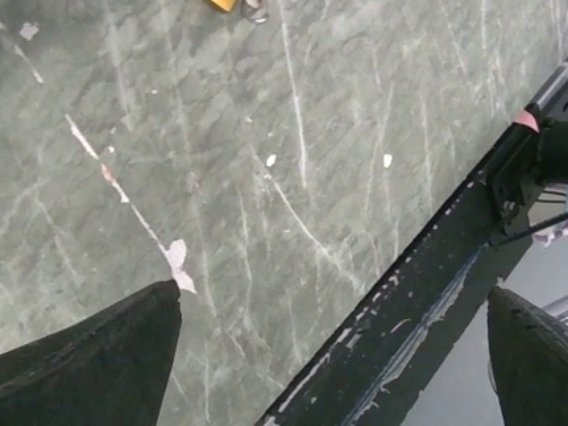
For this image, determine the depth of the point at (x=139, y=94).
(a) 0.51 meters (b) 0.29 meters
(b) 0.29 meters
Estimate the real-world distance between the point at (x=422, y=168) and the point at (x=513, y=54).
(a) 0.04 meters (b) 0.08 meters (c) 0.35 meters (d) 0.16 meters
(d) 0.16 meters
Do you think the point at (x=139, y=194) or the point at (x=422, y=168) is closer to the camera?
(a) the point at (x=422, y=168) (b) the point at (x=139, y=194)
(b) the point at (x=139, y=194)
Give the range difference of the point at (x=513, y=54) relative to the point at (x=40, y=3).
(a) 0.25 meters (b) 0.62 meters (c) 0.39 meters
(a) 0.25 meters
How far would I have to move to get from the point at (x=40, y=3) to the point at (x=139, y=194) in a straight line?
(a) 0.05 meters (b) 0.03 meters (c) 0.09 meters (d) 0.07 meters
(c) 0.09 meters
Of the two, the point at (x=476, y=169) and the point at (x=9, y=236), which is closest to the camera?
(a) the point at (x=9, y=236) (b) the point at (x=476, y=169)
(a) the point at (x=9, y=236)
